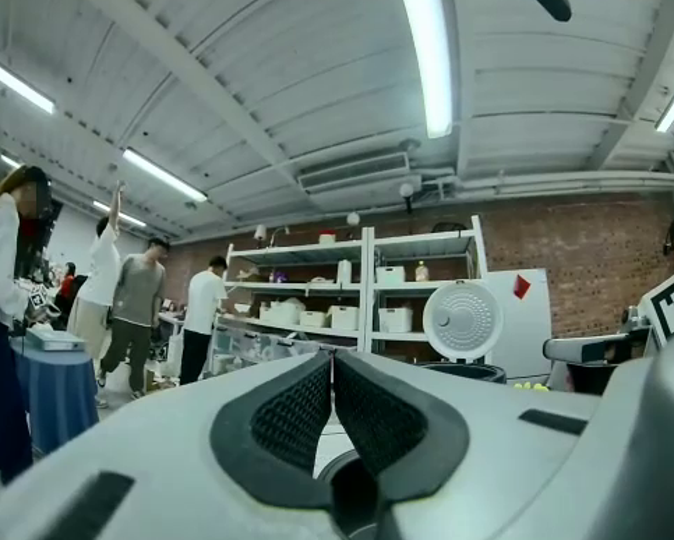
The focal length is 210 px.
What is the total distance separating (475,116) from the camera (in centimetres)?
146.3

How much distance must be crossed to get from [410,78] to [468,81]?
0.444m

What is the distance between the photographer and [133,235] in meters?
3.944

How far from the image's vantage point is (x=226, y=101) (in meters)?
1.355

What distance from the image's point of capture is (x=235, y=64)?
1.104 metres

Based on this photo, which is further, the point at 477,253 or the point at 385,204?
the point at 385,204

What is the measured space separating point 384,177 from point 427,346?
182.7 cm

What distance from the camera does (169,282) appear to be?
426.0 centimetres

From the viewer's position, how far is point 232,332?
7.326ft

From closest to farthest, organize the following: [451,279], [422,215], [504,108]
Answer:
[504,108], [451,279], [422,215]

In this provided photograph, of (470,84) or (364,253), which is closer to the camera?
(470,84)

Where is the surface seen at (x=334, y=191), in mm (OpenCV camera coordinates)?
(-27, -908, 2346)

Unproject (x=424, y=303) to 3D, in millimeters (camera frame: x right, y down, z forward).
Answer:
(934, 367, 2183)

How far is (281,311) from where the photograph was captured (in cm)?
215.4

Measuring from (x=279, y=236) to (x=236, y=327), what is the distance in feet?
4.989

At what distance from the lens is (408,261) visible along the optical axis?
93.88 inches

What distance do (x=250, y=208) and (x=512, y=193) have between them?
3.885 m

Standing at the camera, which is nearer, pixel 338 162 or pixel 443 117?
pixel 443 117

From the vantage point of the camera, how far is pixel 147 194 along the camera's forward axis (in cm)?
290.3

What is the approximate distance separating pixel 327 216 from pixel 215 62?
2184 mm

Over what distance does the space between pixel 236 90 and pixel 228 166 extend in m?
1.189

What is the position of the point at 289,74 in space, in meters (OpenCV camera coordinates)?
(-0.363, -1.538, 1.239)

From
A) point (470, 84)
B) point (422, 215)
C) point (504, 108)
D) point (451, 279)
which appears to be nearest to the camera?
point (470, 84)
